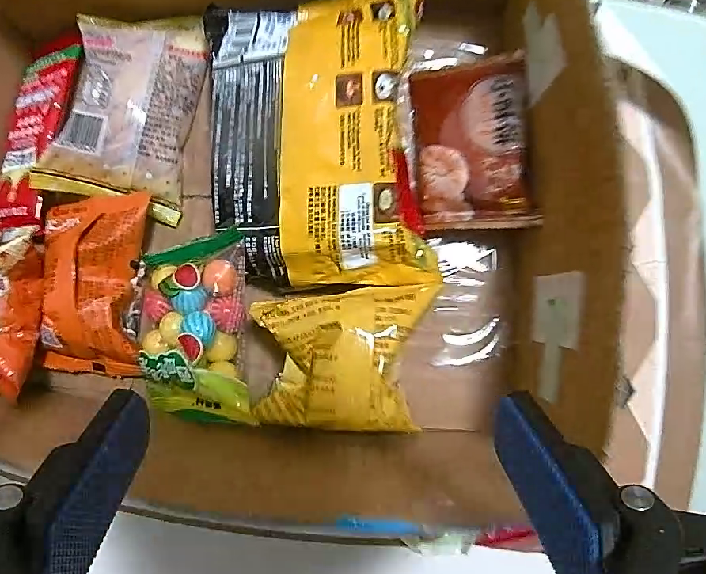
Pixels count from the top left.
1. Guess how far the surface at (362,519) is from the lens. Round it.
12 cm
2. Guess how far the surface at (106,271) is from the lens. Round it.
21 cm
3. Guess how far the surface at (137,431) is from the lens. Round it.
10 cm
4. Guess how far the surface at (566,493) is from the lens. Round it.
8 cm
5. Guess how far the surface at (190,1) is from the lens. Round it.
22 cm
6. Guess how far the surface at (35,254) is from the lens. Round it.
21 cm
